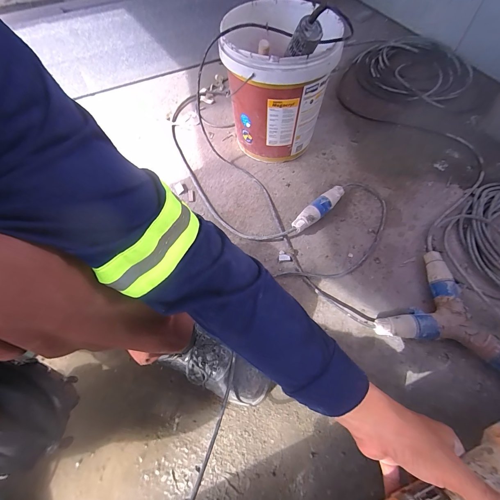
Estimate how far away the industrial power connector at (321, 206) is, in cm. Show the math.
Endpoints: (294, 229), (343, 187)
Physical span: about 17.9 cm
Apparent span = sqrt((343 - 294)^2 + (229 - 187)^2) = 65 px
Focal length: about 270 px
Depth = focal length * physical span / apparent span = 270 * 17.9 / 65 = 74.4 cm
